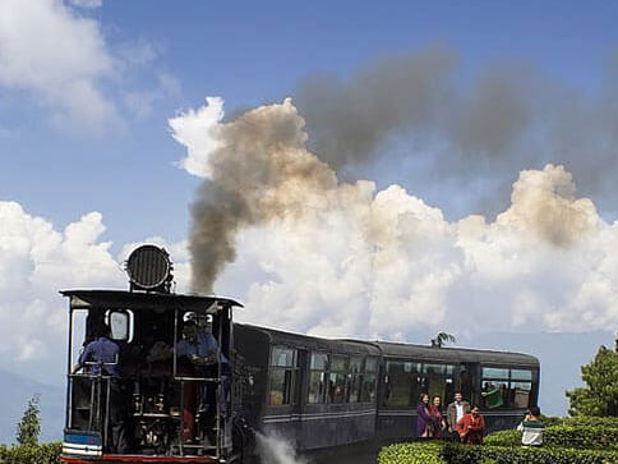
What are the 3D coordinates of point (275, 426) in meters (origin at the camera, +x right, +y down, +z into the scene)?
(-0.79, 4.55, 21.07)

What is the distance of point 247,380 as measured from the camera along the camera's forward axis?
19.8 metres

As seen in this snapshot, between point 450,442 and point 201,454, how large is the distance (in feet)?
24.1

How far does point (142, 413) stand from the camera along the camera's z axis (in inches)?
632

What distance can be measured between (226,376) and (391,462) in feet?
12.3

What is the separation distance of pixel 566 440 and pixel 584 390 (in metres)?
21.5

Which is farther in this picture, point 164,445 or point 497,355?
point 497,355

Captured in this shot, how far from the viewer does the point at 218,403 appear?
616 inches

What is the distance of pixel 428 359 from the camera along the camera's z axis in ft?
102

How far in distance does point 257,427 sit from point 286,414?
6.34 feet

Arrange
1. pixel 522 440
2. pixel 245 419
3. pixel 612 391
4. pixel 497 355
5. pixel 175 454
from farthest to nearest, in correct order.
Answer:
pixel 612 391, pixel 497 355, pixel 522 440, pixel 245 419, pixel 175 454

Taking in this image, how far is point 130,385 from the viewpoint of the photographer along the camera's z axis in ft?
53.6

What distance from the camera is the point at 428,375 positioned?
101 feet

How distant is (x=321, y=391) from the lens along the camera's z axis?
24395 mm

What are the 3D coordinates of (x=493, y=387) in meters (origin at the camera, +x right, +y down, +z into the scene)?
(6.83, 5.77, 33.25)

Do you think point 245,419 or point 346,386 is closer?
point 245,419

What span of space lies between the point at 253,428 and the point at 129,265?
518 cm

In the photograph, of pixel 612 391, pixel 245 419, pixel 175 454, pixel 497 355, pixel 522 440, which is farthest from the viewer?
pixel 612 391

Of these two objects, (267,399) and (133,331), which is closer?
(133,331)

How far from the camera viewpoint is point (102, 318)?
647 inches

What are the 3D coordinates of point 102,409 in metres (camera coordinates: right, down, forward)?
(-3.66, 3.16, 16.03)

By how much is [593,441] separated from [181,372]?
19435 millimetres

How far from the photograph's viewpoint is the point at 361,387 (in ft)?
90.8
